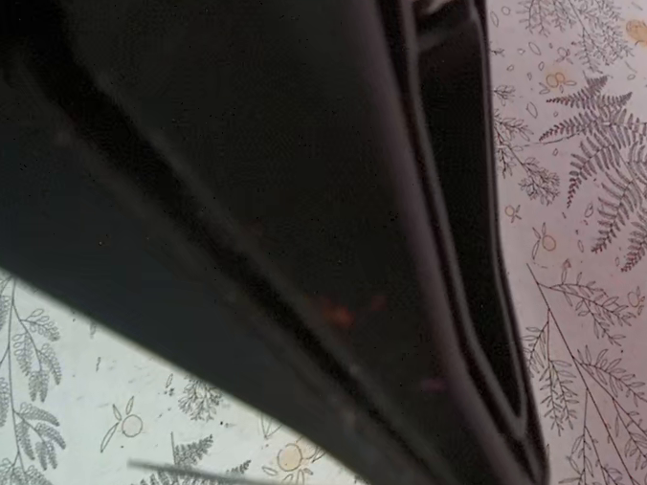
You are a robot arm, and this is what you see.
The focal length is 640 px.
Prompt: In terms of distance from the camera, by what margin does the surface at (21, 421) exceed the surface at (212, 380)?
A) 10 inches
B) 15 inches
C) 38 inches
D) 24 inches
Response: A)

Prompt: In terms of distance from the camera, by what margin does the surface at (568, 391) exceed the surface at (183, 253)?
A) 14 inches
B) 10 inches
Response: B)

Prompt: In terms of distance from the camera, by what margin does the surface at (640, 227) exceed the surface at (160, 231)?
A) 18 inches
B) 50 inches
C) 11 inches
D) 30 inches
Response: C)

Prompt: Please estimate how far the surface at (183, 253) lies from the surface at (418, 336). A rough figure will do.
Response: 1 inch

